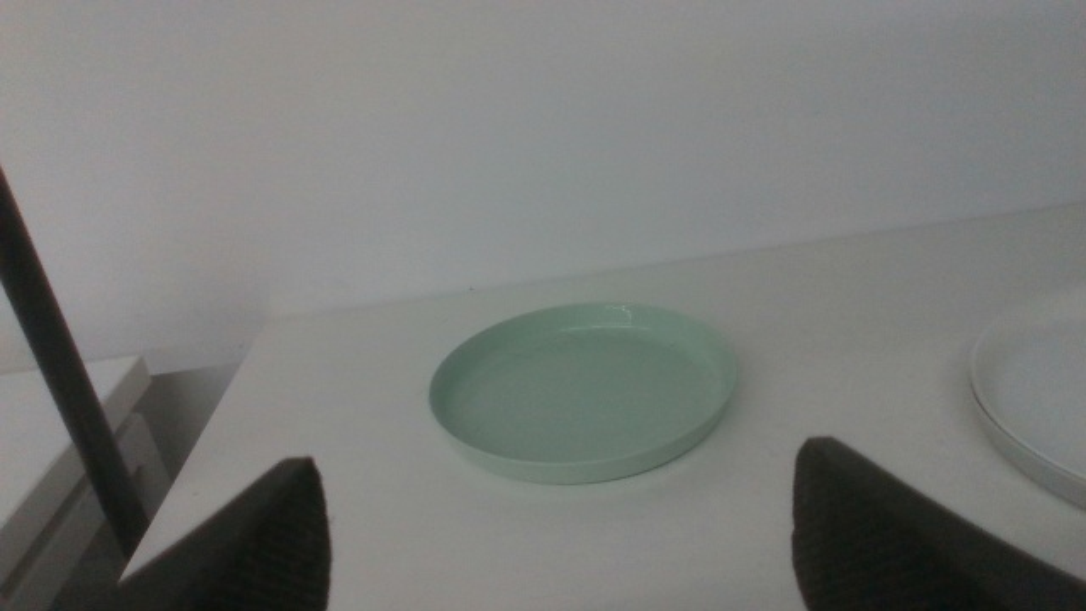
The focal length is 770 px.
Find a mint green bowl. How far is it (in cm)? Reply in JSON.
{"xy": [582, 391], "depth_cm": 46.8}
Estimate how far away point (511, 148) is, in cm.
58.4
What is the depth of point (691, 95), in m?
0.573
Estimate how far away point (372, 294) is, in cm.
63.3
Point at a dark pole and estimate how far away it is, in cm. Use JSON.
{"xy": [27, 289], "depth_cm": 36.9}
